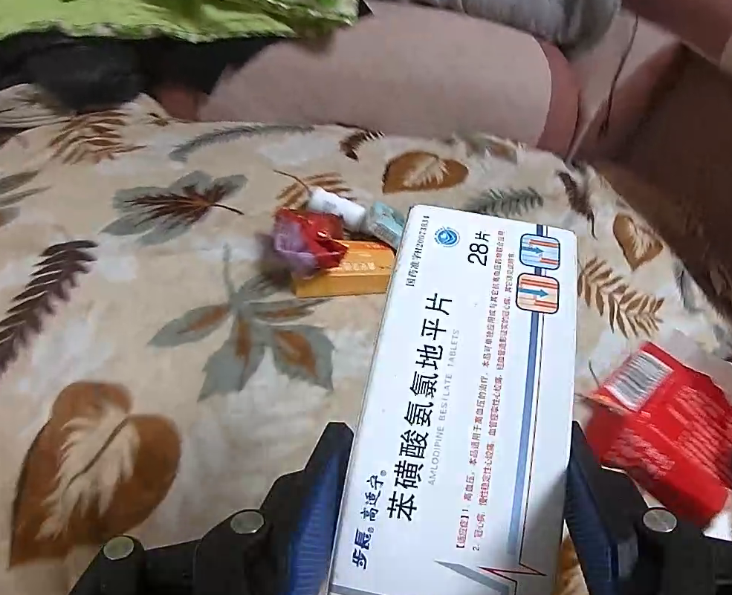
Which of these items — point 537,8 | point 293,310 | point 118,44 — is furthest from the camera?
point 537,8

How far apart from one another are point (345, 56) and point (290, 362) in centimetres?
51.6

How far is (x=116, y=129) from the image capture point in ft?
1.776

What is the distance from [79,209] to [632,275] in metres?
0.696

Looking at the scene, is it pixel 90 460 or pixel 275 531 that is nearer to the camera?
pixel 275 531

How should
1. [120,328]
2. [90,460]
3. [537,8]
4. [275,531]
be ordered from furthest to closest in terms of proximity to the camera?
[537,8] → [120,328] → [90,460] → [275,531]

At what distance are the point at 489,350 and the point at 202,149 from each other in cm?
54.8

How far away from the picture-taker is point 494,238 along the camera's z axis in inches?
4.85

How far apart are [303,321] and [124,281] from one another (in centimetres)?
16.9

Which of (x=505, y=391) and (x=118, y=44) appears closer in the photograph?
(x=505, y=391)

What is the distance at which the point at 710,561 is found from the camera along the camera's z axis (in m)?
0.050

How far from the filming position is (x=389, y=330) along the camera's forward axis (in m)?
0.114

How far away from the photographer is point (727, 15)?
0.536 metres

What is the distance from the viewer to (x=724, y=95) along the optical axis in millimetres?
614

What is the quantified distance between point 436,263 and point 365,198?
0.435 metres

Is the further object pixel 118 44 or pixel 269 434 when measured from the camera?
pixel 118 44

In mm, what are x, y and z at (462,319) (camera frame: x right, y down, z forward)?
(24, 6, 112)

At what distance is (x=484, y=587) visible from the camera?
81 millimetres

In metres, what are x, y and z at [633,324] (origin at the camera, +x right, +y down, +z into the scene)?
(0.315, 0.031, 0.474)

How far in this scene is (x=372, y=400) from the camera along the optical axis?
10.6 centimetres

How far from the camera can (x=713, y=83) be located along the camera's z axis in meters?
0.636

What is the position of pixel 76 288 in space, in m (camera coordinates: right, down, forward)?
(-0.260, -0.010, 0.346)

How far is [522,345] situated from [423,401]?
0.028 metres
